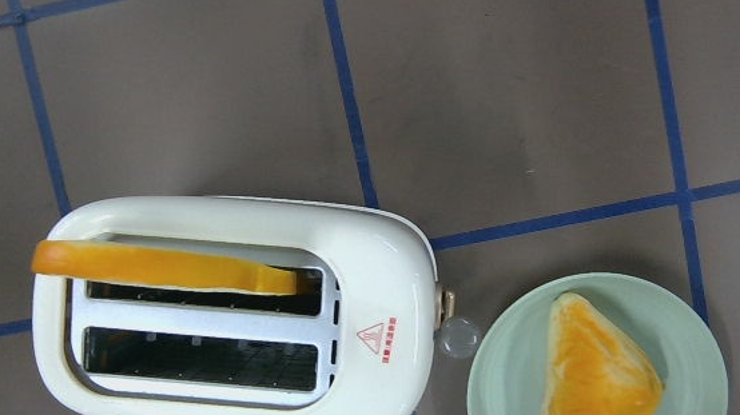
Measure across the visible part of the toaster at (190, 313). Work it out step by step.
Actual size ≈ 22.5 cm
Endpoints: (34, 302), (435, 331)
Size in the image = √((435 − 34)² + (331 − 302)²) = 402 px
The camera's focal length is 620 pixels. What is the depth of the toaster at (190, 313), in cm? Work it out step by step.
Distance = focal length × actual size / size in the image = 620 × 22.5 / 402 = 34.7 cm
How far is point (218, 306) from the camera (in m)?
0.35
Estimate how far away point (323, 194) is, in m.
0.49
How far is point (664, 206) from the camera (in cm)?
48.5
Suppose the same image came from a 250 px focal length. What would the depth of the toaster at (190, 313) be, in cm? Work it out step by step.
Distance = focal length × actual size / size in the image = 250 × 22.5 / 402 = 14.0 cm
